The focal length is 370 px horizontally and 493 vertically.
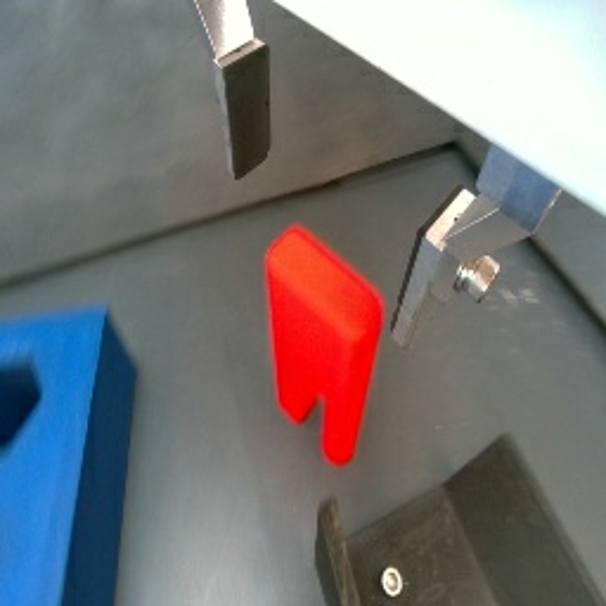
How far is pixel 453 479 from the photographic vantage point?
0.654ft

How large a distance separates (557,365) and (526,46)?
0.771 feet

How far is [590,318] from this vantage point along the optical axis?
0.259 meters

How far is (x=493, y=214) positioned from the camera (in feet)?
0.306

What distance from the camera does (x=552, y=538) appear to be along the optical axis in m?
0.164

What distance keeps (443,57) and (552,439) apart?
218 millimetres

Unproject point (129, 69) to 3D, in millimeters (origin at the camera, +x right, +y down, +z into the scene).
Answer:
(-126, -134, 278)

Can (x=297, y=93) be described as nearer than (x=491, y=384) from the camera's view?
No

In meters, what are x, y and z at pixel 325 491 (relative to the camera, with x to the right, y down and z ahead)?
(0.017, 0.079, 0.210)

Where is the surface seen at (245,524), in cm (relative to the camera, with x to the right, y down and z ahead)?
(-2.8, 9.0, 20.2)

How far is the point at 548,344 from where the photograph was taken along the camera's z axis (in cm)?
25.2

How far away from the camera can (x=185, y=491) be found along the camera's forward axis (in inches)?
8.31

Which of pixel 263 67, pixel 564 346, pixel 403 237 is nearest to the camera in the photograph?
pixel 263 67

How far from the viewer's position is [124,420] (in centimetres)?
22.1

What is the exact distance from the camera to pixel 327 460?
0.218m

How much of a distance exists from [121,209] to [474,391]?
0.904 feet

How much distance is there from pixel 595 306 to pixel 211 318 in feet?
0.883

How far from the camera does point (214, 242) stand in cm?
30.3

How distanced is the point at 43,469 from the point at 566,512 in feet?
0.878

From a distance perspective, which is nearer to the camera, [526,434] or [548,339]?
[526,434]

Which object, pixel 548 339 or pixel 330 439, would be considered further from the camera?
pixel 548 339

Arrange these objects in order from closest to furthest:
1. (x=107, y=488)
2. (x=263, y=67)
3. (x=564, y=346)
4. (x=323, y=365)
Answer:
(x=263, y=67) < (x=323, y=365) < (x=107, y=488) < (x=564, y=346)

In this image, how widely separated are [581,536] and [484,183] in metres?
0.186
